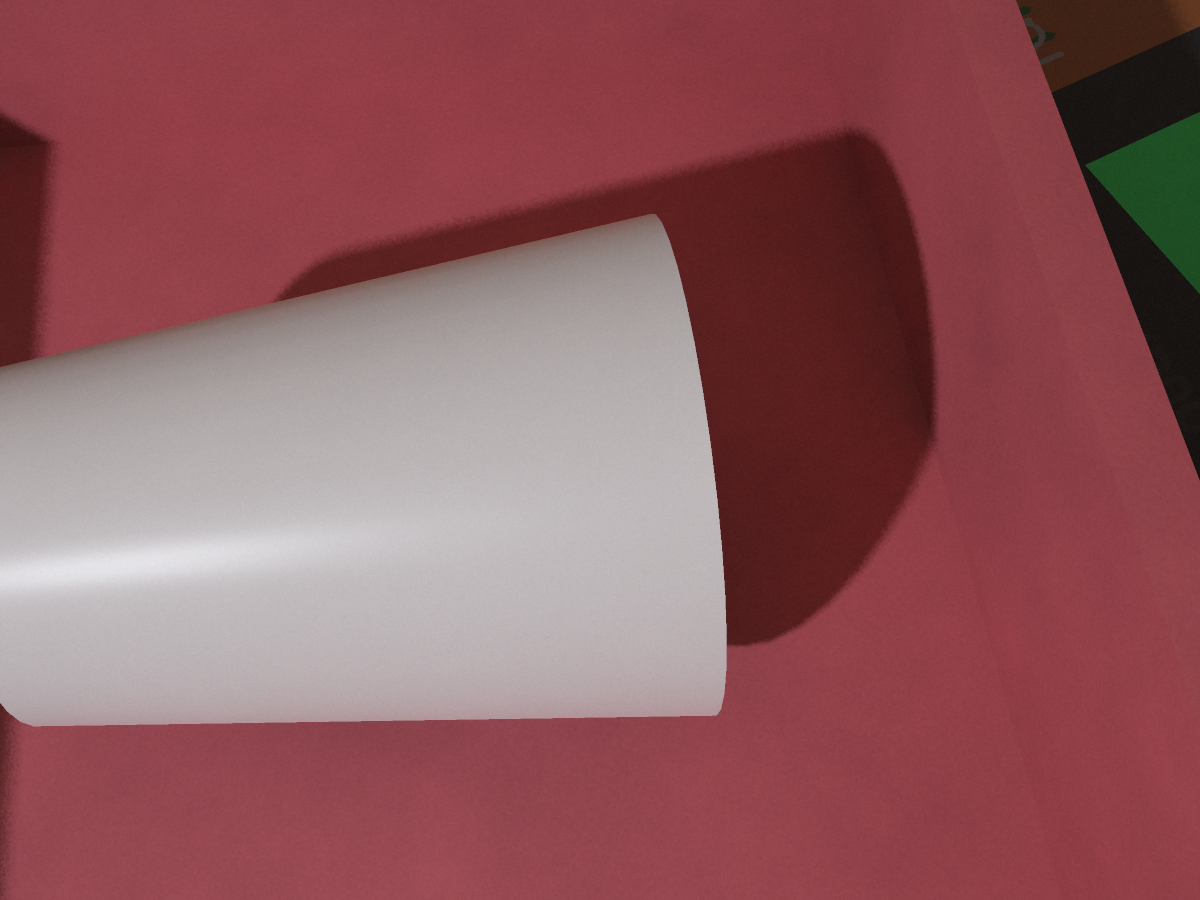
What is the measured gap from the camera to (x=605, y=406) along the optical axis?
18.7cm

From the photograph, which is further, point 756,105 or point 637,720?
point 756,105

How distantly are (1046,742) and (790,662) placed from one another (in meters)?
0.05

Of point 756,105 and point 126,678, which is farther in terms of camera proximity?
point 756,105

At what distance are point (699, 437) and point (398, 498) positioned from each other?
0.04 metres

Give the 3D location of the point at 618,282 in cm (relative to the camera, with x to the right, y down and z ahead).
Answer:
(0.3, -2.5, 19.6)

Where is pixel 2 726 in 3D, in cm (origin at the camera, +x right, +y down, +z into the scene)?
(-11.4, 5.3, 25.1)

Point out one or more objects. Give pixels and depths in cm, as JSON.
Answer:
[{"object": "cup", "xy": [374, 504], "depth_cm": 18.8}]

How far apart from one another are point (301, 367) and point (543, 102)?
0.485 ft

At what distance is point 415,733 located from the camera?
0.25m

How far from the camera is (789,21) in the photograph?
0.31 m

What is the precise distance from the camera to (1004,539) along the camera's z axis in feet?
0.79

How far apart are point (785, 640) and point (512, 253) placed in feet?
0.32

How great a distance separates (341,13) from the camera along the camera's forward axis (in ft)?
0.96

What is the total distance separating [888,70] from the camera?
0.907ft

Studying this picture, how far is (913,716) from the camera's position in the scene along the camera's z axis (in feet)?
0.82

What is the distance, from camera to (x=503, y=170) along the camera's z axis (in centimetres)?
31.1

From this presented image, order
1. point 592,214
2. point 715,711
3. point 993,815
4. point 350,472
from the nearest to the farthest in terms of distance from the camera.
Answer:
point 350,472 < point 715,711 < point 993,815 < point 592,214
